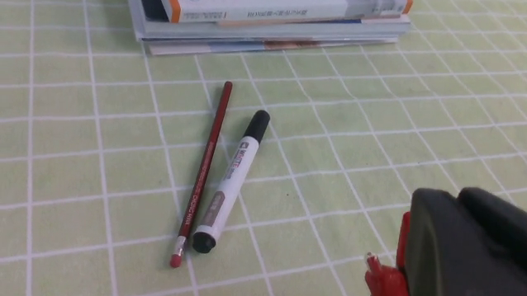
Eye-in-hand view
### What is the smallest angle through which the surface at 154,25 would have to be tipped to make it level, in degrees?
81 degrees

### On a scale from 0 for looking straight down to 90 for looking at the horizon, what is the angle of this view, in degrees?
44 degrees

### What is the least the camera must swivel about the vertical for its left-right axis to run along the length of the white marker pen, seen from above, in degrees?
73 degrees

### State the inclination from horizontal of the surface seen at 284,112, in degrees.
0 degrees

